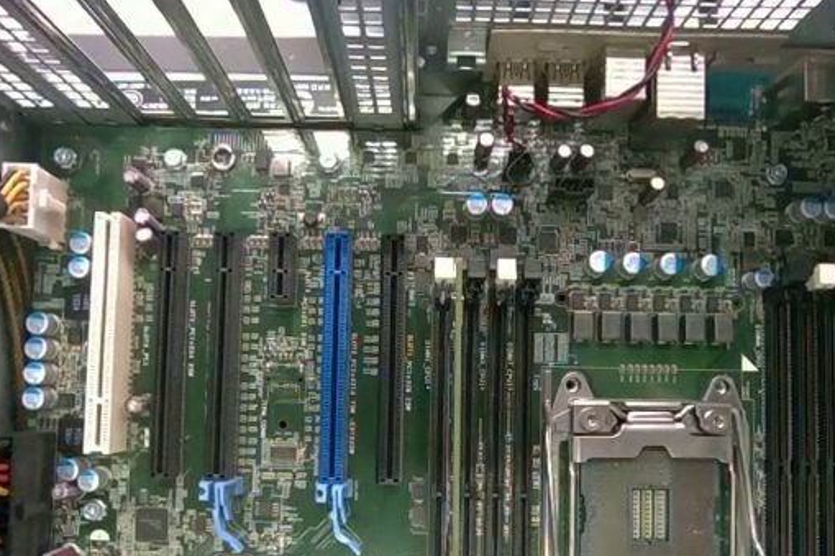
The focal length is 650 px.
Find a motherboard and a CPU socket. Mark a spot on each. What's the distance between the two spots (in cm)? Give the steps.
Motherboard: at (552, 364), depth ≈ 24.2 cm
CPU socket: at (650, 520), depth ≈ 23.7 cm
Offset in the image plane ≈ 6.7 cm
Depth offset = 24.2 - 23.7 = 0.5 cm
Straight-line distance = √(offset in the image plane² + depth offset²) = √(6.7² + 0.5²) = 6.7 cm
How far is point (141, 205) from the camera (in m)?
0.243
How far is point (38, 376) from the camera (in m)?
0.231
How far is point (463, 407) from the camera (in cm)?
23.9
